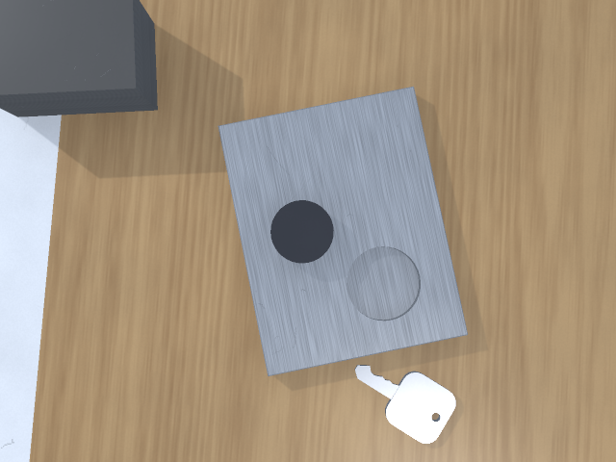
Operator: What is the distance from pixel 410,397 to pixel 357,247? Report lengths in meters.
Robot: 0.072 m
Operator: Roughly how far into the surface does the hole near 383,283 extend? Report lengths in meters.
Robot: 0.004 m
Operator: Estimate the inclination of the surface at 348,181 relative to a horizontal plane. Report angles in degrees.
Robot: 0 deg
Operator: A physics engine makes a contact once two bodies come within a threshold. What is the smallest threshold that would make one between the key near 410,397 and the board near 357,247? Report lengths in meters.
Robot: 0.004 m
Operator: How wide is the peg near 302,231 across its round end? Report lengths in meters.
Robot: 0.027 m
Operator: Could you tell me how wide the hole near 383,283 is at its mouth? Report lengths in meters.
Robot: 0.033 m
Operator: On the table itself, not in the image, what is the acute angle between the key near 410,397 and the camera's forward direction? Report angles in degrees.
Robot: 60 deg
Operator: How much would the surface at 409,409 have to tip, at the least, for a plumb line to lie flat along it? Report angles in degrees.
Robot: 90 deg
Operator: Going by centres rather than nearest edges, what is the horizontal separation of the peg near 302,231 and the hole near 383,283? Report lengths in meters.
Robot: 0.043 m
